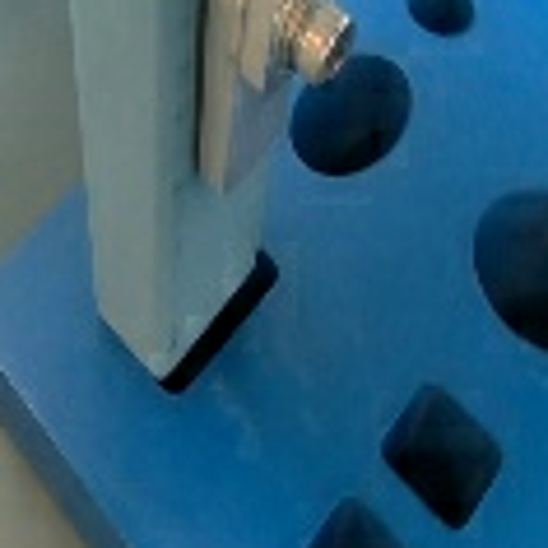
Please tell me the depth of the surface at (378,280) as seen from the camera.
Answer:
About 20.8 cm
What's the depth of the surface at (271,16) in this frame?
Answer:
About 11.1 cm
Can you tell how far the surface at (397,401) is from the camera?
Answer:
About 19.3 cm
How far does the surface at (401,104) lie from the point of view of this shot?
Answer:
About 24.7 cm
How far does the surface at (397,401) sit from the surface at (545,392)?
Answer:
About 3.8 cm
